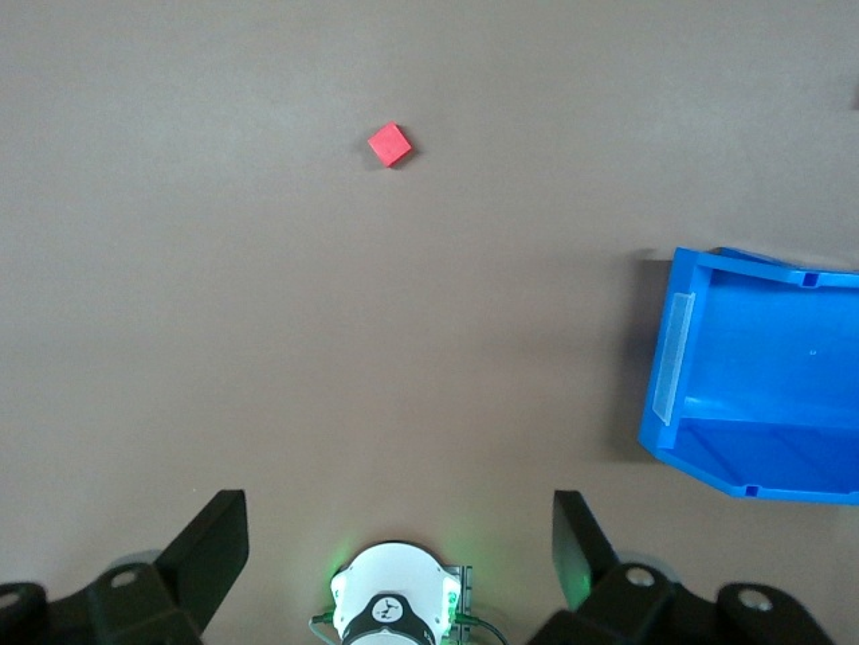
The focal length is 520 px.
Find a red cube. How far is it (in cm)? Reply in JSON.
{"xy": [391, 143], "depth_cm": 56.0}
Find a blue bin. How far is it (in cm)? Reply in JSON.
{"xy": [759, 390], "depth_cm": 64.7}
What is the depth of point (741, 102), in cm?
56.3
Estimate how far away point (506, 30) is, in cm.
55.3
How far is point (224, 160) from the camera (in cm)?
59.8
